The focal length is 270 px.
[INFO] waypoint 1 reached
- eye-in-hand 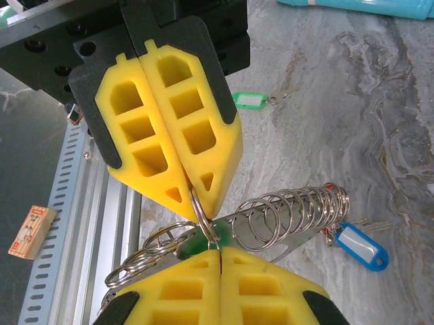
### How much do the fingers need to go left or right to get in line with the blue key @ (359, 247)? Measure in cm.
11.0 cm right.

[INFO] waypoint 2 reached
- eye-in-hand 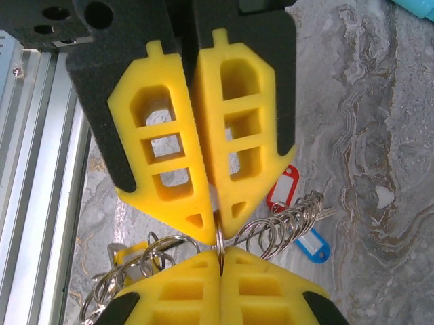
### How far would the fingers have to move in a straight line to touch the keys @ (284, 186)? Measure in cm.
17.4 cm.

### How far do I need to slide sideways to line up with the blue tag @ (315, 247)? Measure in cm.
8.6 cm right.

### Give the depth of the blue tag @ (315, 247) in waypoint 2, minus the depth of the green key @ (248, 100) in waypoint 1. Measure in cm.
-9.4 cm.

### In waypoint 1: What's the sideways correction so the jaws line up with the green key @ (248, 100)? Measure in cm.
3.8 cm right.

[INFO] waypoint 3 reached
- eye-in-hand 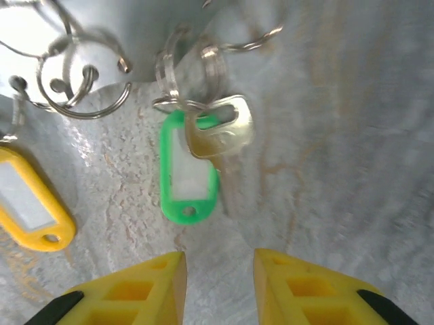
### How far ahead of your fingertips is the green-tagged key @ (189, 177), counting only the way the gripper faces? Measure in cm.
2.1 cm.

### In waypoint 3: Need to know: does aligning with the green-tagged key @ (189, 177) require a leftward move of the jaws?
Yes.

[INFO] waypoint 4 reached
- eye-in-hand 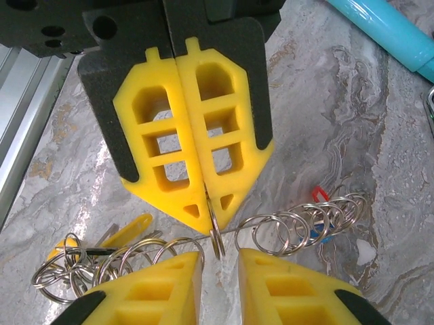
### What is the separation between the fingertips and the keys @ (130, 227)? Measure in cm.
13.3 cm.

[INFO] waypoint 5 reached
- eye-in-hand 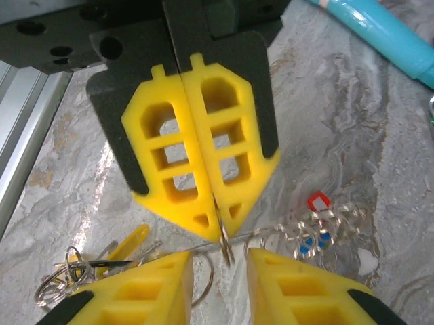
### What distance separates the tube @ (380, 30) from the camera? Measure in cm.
28.7 cm.

